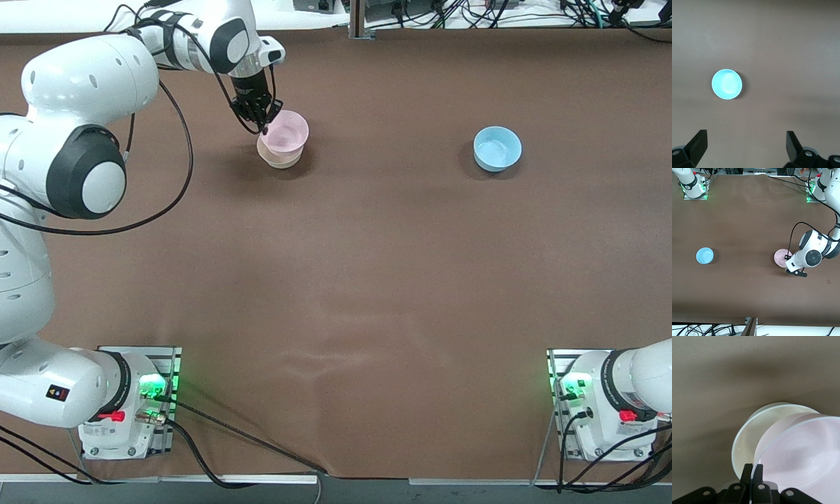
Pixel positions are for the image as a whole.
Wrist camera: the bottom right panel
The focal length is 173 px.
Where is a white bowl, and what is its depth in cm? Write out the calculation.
Position in the image: (754, 433)
Opposite edges: (731, 458), (795, 404)
Size in pixels = sqrt((795 - 731)^2 + (458 - 404)^2) = 84 px
True size: about 10.9 cm
Distance = focal length * true size / size in pixels = 173 * 10.9 / 84 = 22.4 cm
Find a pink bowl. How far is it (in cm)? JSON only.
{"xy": [820, 458], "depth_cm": 21.0}
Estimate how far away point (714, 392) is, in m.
0.21
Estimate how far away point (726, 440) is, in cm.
23.3
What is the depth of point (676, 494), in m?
0.25
